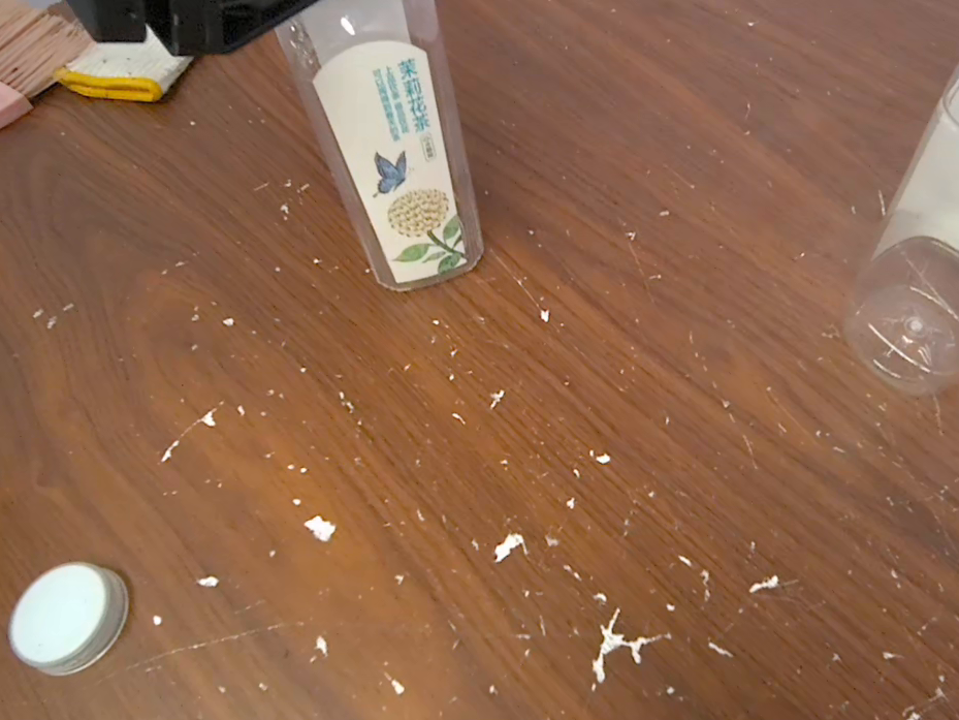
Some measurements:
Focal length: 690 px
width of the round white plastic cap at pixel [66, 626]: 46 millimetres
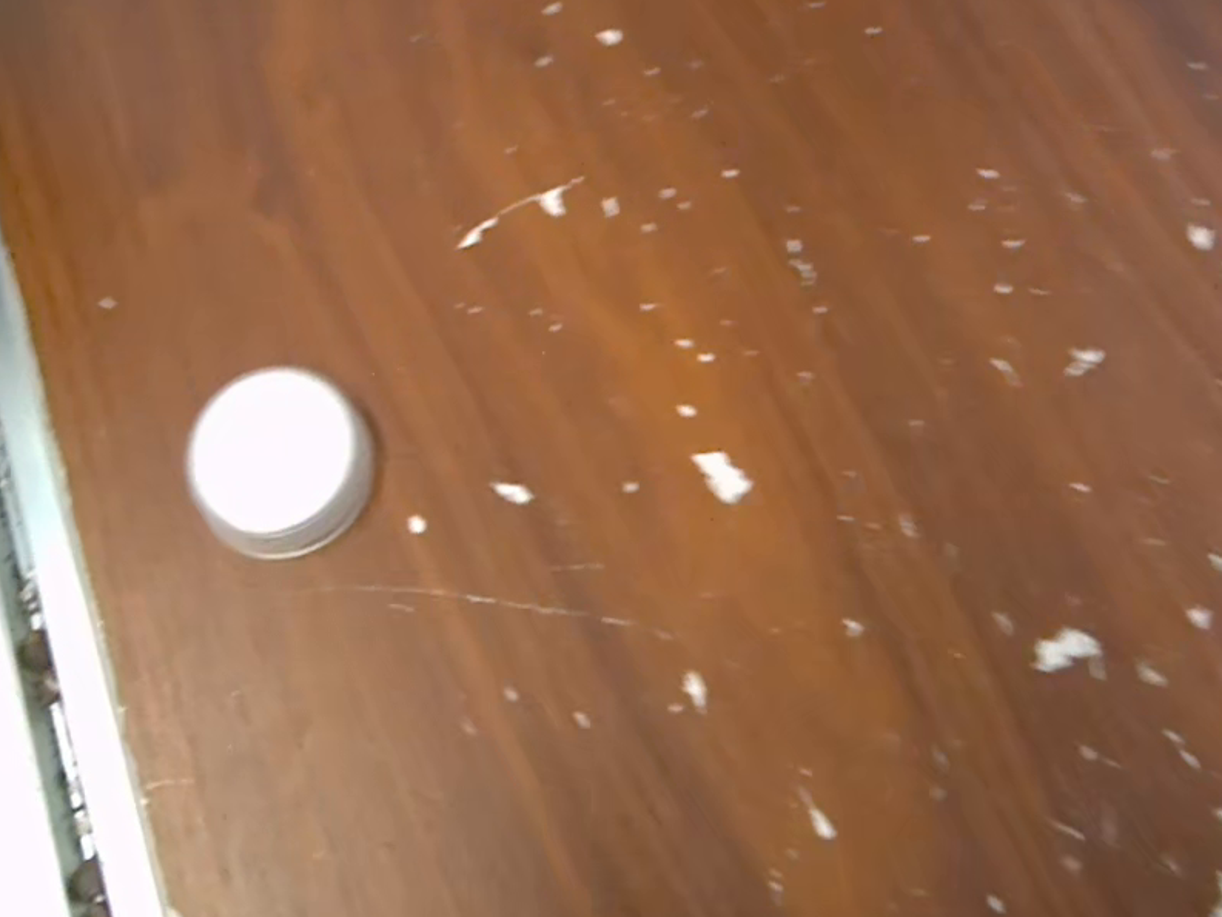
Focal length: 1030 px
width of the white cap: 40 millimetres
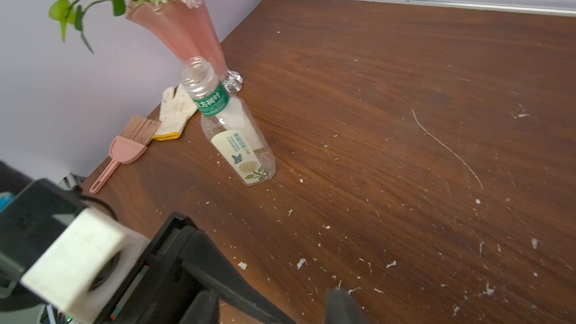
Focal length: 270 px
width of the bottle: 65 millimetres
